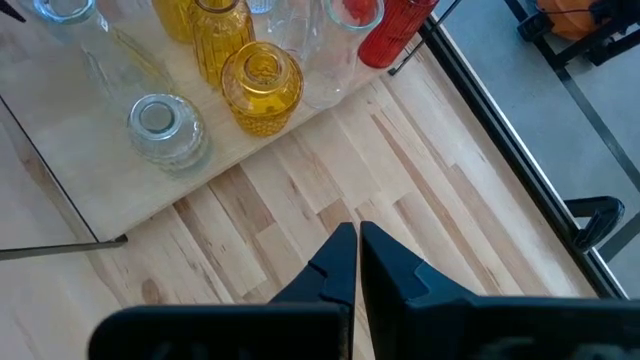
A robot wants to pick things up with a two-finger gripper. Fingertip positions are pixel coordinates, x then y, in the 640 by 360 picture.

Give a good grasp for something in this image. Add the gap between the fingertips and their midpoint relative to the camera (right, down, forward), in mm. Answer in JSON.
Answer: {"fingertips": [[130, 163], [210, 107]], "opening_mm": 82, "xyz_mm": [-133, -39, 279]}

